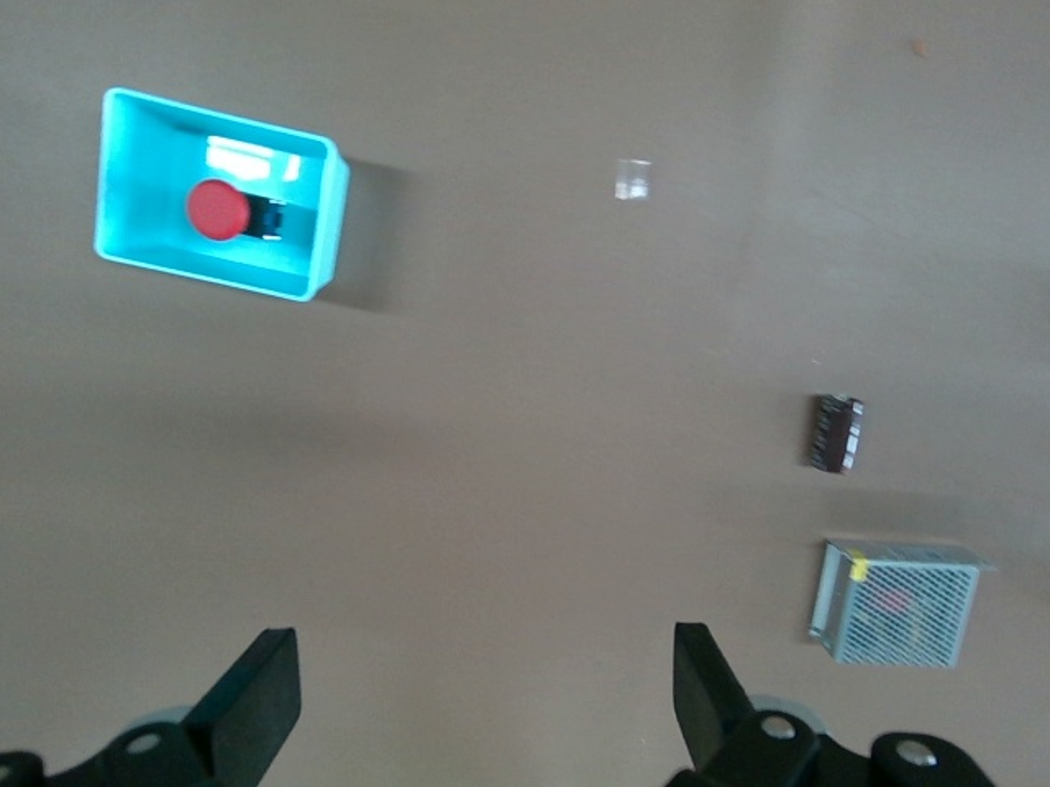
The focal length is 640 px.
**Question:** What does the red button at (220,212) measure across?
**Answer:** Somewhere near 4.0 cm.

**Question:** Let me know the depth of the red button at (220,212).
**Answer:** It's about 41.0 cm away.

